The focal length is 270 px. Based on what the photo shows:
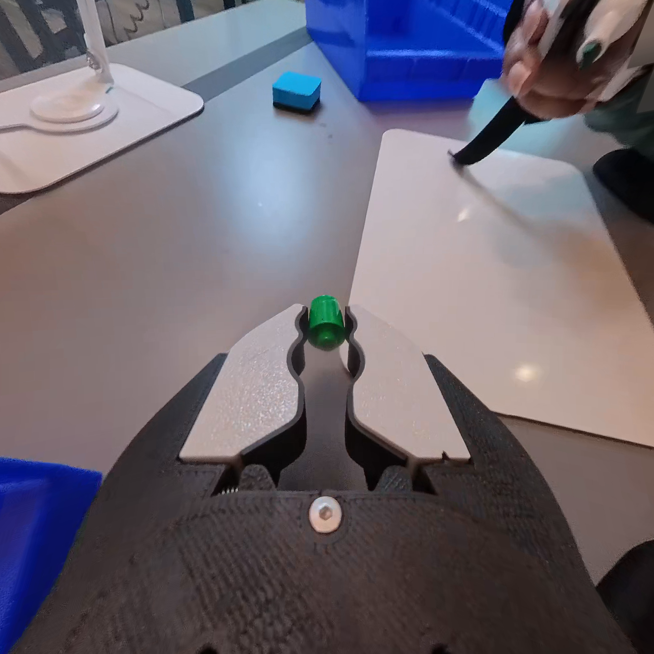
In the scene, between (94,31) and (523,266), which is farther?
(94,31)

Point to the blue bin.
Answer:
(407,46)

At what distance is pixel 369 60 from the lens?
0.317 metres

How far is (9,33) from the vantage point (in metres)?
1.158

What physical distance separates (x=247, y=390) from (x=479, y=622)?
0.215 ft

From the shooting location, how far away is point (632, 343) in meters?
0.202

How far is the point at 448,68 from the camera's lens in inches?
13.56

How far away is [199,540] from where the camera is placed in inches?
1.83

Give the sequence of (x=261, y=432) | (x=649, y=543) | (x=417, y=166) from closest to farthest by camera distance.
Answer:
(x=261, y=432), (x=649, y=543), (x=417, y=166)

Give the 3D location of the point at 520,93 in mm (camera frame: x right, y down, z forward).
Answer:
(114, -138, 162)

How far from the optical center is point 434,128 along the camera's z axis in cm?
34.5

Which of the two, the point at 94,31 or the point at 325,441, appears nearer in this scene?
the point at 325,441

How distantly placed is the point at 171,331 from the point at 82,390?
0.054 meters

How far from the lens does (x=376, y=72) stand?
33.1 centimetres

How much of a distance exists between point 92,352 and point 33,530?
0.347 feet

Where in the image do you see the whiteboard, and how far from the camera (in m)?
(495, 283), 0.221 m

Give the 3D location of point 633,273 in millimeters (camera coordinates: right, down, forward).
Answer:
(269, -47, 241)

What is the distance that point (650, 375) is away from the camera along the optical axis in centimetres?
19.0

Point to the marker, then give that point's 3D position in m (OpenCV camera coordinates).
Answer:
(589, 53), at (0.103, -0.108, 0.108)

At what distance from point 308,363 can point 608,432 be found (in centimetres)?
18.8
